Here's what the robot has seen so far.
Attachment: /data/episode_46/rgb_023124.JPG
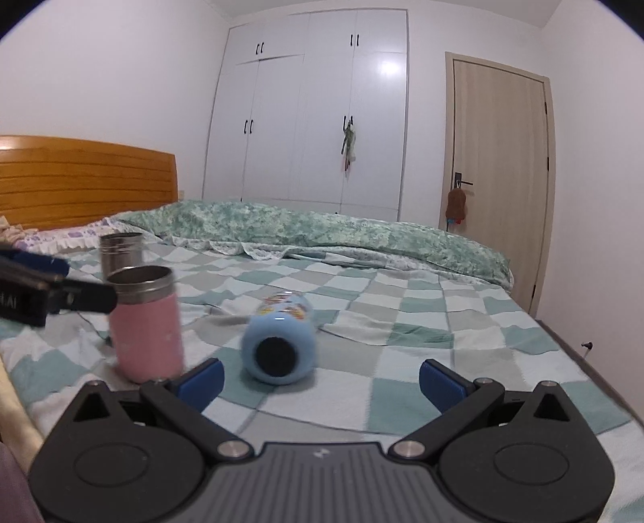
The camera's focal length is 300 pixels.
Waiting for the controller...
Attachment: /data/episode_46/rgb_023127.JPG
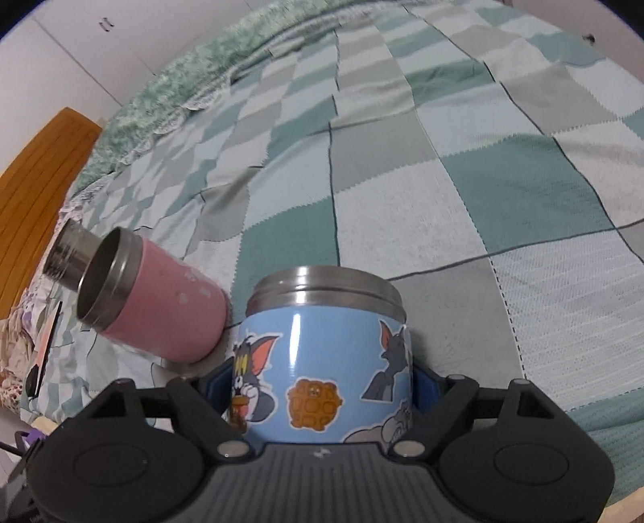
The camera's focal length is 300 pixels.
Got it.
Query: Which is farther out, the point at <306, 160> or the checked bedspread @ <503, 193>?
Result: The point at <306, 160>
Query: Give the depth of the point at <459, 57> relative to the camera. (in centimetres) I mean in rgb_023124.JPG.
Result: 172.6cm
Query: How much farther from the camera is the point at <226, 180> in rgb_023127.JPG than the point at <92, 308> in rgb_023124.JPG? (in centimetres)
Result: 25.0cm
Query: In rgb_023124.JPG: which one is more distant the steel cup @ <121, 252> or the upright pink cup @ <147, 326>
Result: The steel cup
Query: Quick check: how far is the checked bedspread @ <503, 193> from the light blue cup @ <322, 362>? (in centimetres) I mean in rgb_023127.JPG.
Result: 18.0cm
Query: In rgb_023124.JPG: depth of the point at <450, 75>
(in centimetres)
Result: 179.8cm
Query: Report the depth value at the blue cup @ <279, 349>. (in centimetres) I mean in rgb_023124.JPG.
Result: 29.9cm
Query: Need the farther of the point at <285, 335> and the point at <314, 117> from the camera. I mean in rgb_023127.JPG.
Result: The point at <314, 117>
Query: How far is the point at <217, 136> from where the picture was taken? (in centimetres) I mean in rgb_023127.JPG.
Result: 49.3cm
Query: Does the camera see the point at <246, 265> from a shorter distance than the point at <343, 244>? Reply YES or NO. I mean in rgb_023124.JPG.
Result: YES
